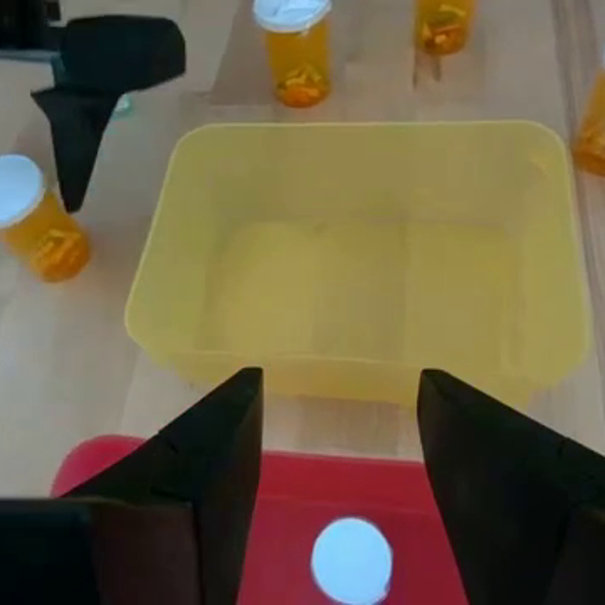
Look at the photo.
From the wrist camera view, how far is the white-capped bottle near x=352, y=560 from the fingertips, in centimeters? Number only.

9.5

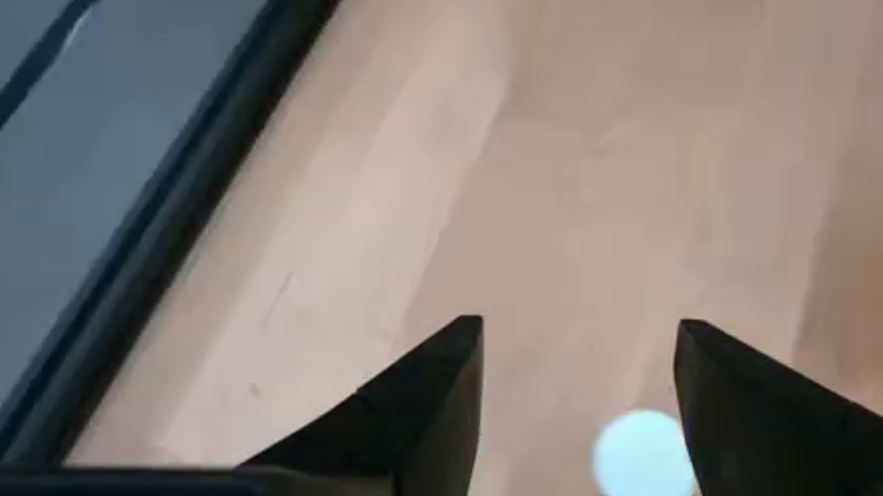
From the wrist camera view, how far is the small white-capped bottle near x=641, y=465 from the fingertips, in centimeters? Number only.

7.2

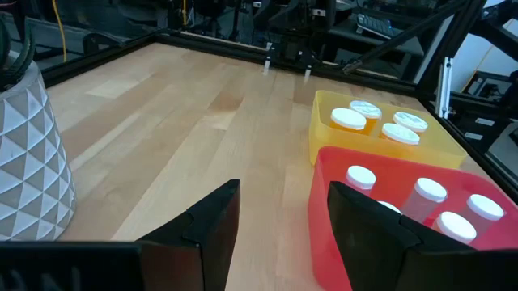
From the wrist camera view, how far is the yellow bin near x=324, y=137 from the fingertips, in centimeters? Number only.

22.3

